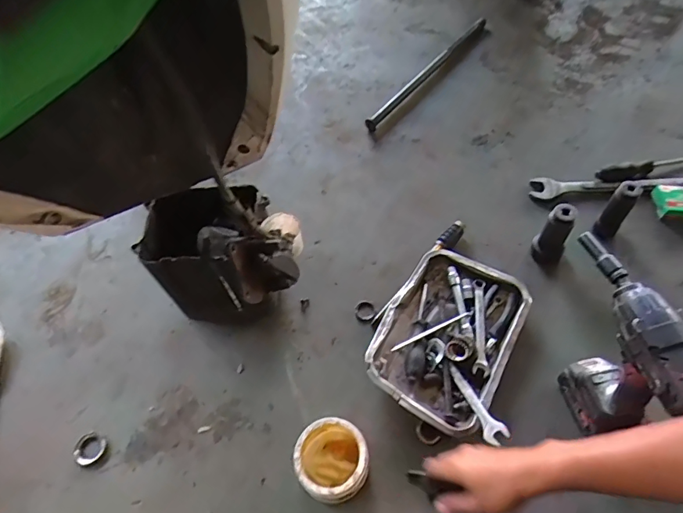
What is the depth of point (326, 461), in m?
0.636
